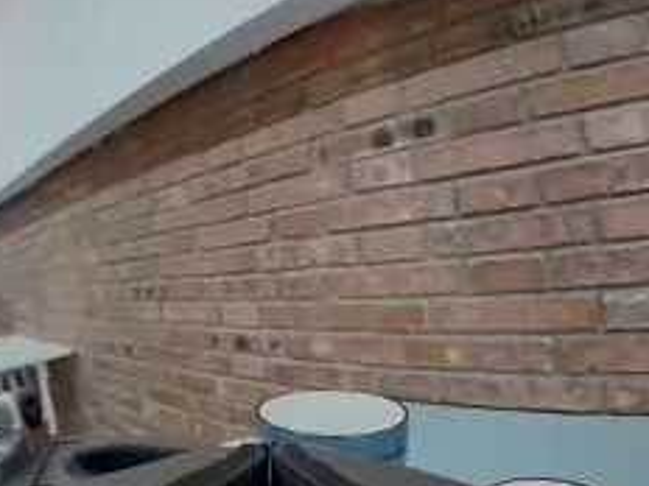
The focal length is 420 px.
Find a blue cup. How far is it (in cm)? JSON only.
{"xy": [328, 425], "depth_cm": 18.9}
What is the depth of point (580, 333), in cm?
48.4
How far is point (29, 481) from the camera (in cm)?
15.6
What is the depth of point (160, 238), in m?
1.065
